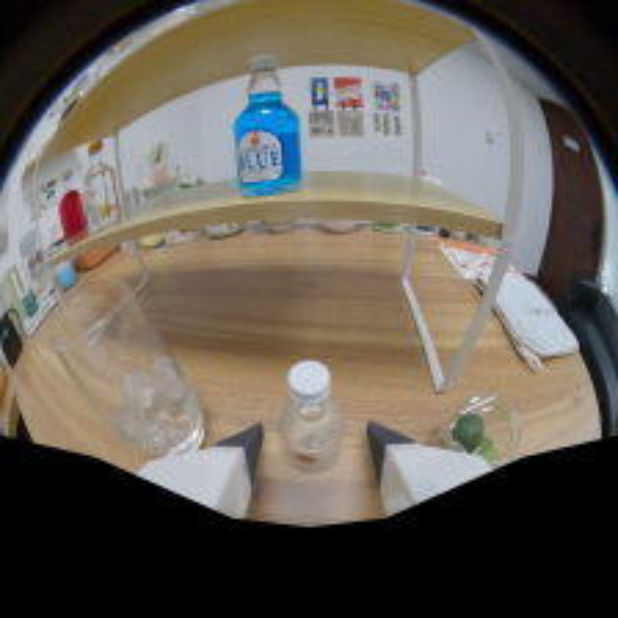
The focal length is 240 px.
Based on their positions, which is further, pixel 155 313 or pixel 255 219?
pixel 155 313

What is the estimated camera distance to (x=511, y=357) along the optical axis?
0.687 feet

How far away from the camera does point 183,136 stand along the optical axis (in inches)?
50.14

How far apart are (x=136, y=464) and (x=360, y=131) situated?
2.026 m

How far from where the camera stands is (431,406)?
0.594 ft

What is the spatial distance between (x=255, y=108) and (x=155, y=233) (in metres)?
0.098

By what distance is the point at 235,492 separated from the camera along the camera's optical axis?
7.2cm

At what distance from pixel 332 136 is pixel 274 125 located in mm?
1833

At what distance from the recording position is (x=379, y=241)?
1.595 ft

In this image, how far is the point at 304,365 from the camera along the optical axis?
0.345 ft

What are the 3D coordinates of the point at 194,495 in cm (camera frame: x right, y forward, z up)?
(-3.6, 5.2, -5.9)

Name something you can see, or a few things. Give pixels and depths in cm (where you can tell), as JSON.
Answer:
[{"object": "blue liquid bottle", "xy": [266, 131], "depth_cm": 10.0}, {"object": "tall clear glass", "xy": [131, 373]}, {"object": "white cap", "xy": [310, 379], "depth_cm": 10.0}, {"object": "pale wooden shelf", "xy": [318, 208], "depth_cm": 11.1}]

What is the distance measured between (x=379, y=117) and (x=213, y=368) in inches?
77.12

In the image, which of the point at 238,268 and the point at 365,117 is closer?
the point at 238,268

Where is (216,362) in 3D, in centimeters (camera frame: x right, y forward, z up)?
(-9.7, 23.6, -5.5)

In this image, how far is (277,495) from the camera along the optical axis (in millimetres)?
132

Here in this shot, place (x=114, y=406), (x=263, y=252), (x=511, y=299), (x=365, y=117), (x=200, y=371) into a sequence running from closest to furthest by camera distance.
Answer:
1. (x=114, y=406)
2. (x=200, y=371)
3. (x=511, y=299)
4. (x=263, y=252)
5. (x=365, y=117)

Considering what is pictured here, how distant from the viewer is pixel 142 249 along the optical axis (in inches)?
22.65
